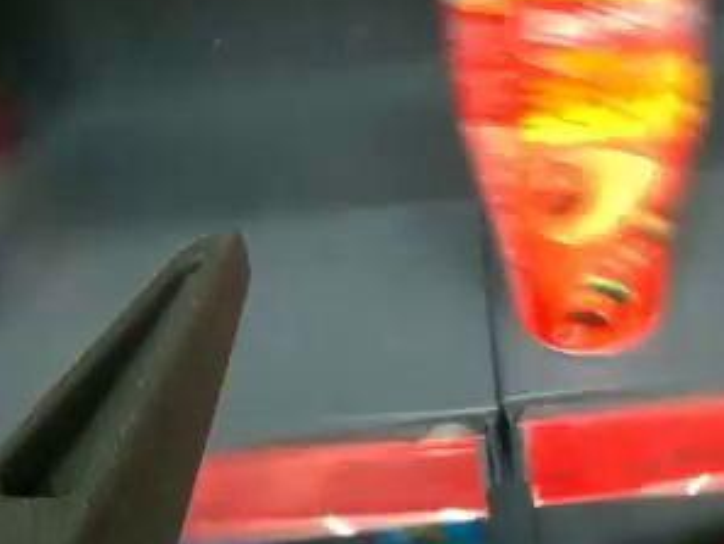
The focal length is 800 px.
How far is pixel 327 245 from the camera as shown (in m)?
0.424

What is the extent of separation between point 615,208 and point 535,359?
0.284ft

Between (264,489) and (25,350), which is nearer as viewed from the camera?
(264,489)

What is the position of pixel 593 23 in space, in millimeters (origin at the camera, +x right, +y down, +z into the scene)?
(74, -80, 245)

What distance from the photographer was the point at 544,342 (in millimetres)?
351

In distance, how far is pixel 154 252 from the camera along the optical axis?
44.9 cm

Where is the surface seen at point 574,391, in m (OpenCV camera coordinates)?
(0.092, 0.052, 0.334)

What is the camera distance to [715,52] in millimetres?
463

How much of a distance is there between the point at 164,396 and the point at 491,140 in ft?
0.667

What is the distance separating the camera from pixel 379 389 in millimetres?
355

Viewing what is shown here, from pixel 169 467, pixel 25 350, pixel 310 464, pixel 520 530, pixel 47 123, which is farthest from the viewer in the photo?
pixel 520 530

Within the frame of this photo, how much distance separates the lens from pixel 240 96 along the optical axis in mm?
541

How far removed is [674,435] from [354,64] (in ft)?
1.090

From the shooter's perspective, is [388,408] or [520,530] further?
[520,530]

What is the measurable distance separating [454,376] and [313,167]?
0.578 ft

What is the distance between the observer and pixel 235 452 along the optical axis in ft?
1.144

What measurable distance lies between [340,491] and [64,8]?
1.210ft

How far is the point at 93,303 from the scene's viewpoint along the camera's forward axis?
0.432m

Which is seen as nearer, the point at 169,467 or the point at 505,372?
the point at 169,467

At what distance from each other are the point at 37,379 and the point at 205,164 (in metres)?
0.157

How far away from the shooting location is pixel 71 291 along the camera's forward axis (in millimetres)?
443

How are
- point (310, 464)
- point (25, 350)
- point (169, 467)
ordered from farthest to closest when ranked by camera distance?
point (25, 350), point (310, 464), point (169, 467)

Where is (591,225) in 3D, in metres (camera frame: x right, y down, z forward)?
(0.088, -0.018, 0.295)
